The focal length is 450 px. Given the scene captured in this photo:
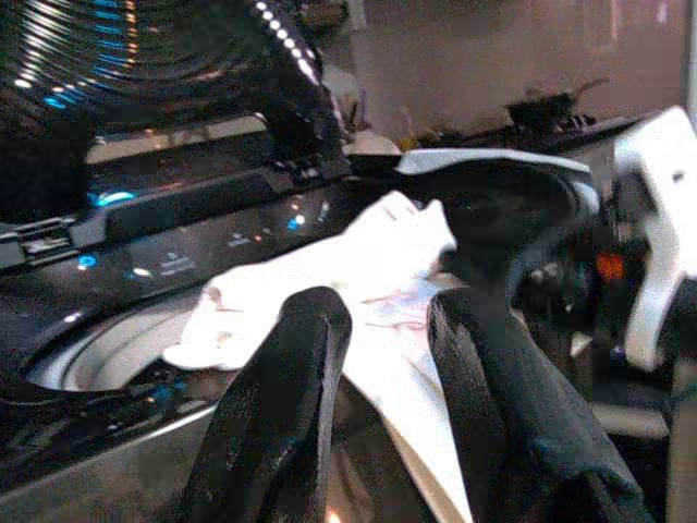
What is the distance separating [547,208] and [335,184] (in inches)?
14.88

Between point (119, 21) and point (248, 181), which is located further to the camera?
point (248, 181)

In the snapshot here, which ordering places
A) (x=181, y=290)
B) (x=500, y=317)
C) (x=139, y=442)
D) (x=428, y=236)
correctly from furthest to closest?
(x=181, y=290), (x=428, y=236), (x=139, y=442), (x=500, y=317)

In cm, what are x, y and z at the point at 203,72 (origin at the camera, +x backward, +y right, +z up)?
(-51.7, -17.5, 22.5)

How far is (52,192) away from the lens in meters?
0.494

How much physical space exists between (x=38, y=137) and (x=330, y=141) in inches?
14.57

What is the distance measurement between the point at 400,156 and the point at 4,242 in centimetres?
48.1

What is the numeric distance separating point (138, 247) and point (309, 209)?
251 mm

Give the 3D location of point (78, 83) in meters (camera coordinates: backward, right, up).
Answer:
(-0.457, -0.285, 0.188)

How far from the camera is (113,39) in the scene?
1.525 ft

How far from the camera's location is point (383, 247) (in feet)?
1.044

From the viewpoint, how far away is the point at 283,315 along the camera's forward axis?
9.0 centimetres

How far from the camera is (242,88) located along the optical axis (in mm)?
551

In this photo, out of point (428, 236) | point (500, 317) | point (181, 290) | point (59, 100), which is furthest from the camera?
point (181, 290)

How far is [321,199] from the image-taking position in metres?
0.701

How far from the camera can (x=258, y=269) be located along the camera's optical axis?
0.326 meters

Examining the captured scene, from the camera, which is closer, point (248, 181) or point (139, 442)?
point (139, 442)

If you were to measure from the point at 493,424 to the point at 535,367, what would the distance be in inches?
0.42

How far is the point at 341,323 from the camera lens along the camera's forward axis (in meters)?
0.093

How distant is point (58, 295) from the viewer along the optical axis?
51.9 cm

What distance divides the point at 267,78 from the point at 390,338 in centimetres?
42.2

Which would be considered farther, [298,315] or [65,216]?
[65,216]

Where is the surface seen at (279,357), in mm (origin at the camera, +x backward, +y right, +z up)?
(-73, -12, -16)
